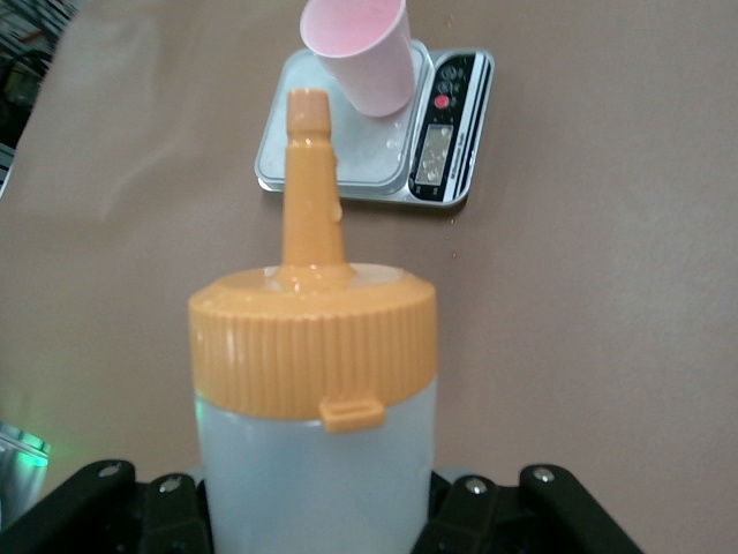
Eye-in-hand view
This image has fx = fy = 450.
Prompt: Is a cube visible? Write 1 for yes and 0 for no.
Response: 0

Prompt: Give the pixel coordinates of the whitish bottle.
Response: <314, 463>

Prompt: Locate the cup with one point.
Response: <360, 52>

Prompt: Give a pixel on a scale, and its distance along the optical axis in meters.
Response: <452, 130>, 0.370 metres

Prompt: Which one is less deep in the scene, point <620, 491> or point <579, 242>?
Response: The closer one is point <620, 491>.

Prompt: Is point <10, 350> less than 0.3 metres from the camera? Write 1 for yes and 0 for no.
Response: 0

